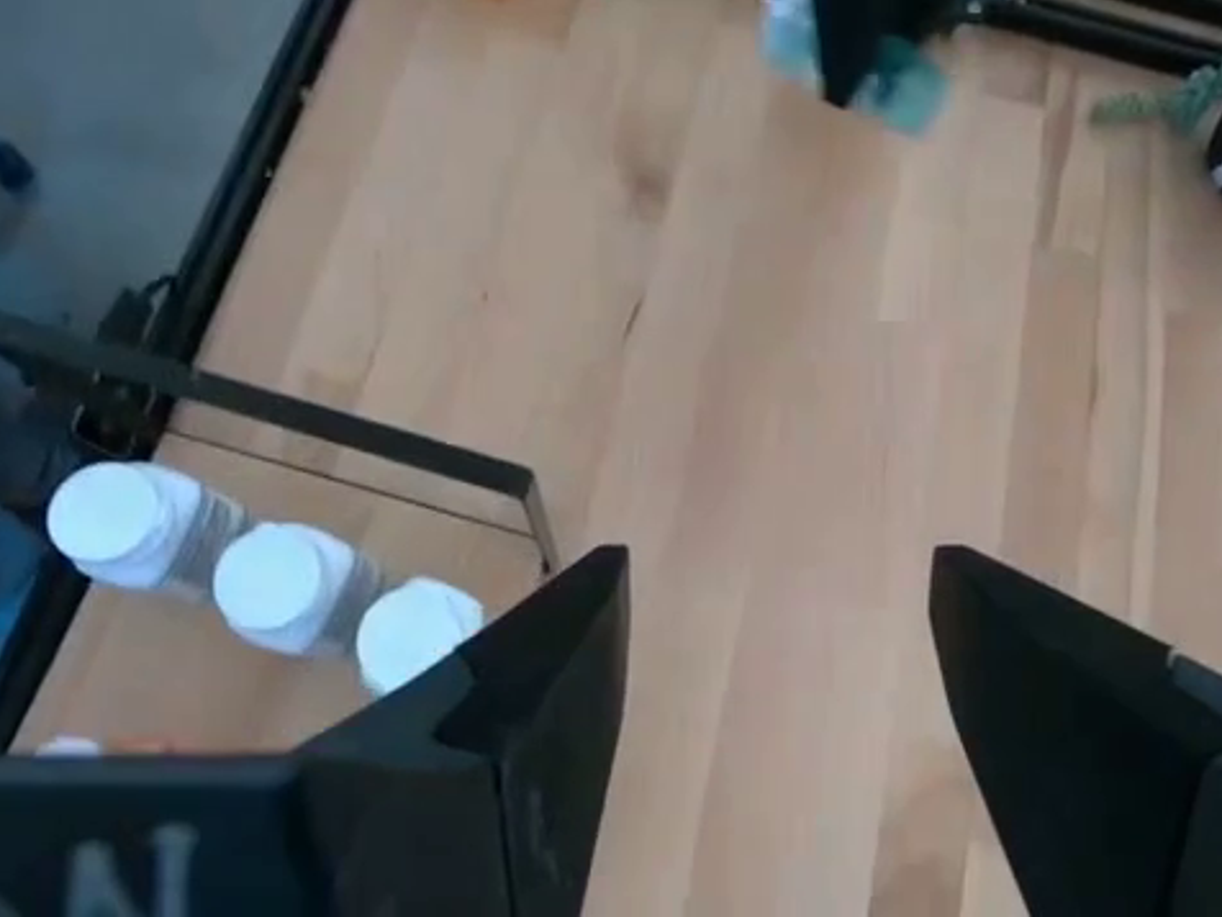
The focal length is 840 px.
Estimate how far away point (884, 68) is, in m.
0.259
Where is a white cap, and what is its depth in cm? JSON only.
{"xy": [109, 507], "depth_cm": 31.6}
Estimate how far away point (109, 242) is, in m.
1.330
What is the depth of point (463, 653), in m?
0.077
